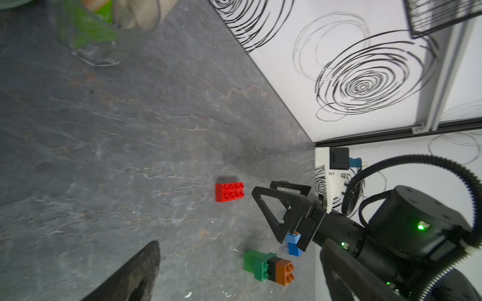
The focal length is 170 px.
Operator: What is the depth value of the green brick (inches)? Format: JSON
Robot: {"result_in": 13.5}
Operator: is the green brick more right than the gripper fingers
Format: JSON
Robot: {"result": true}
Operator: How far should the fingers shift up or down, in the wrist frame, to be in line with the green brick (inches)? Format: JSON Count down as positive.
Robot: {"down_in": 9.8}
